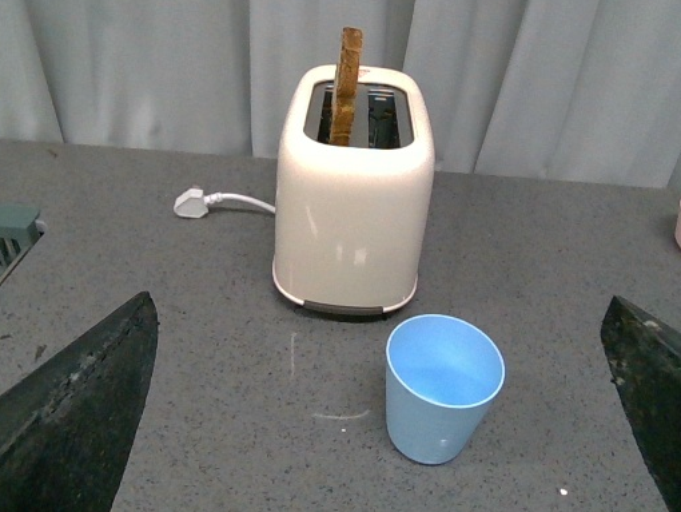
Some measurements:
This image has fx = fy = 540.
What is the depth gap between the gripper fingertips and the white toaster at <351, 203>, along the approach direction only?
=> Approximately 28.6 centimeters
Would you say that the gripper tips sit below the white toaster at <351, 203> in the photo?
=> Yes
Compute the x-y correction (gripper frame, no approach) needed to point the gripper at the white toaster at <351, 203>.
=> Right: 1.0 centimeters / down: 13.4 centimeters
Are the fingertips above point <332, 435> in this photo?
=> Yes
